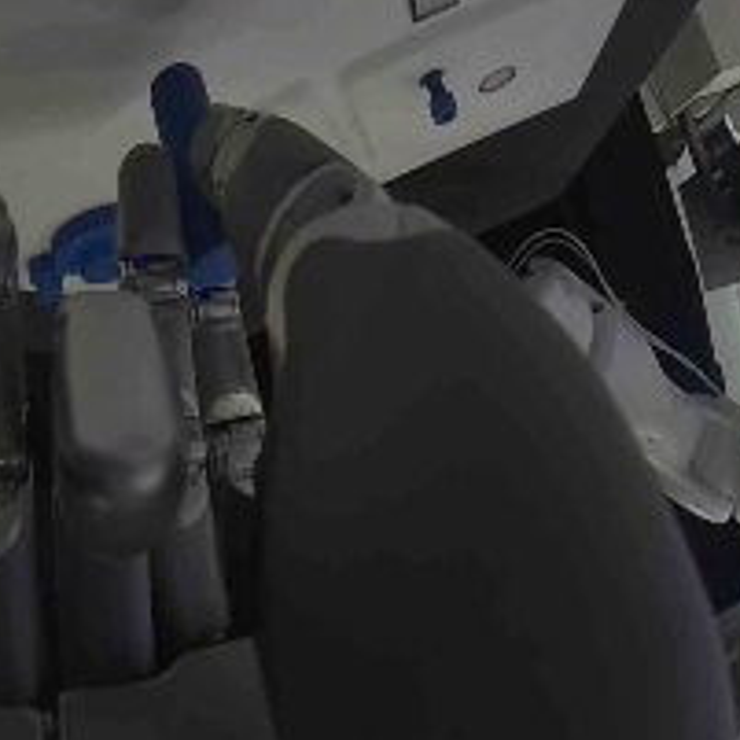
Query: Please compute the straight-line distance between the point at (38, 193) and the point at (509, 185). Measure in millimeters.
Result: About 471 millimeters, straight-line.
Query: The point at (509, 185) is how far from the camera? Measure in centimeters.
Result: Roughly 52.4 centimeters from the viewpoint.
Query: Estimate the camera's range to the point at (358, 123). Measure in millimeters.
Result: Approximately 248 millimeters.
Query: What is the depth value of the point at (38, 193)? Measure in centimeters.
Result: 17.0 centimeters.
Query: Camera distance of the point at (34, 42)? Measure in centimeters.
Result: Roughly 9.8 centimeters from the viewpoint.
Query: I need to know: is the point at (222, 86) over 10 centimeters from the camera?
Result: Yes
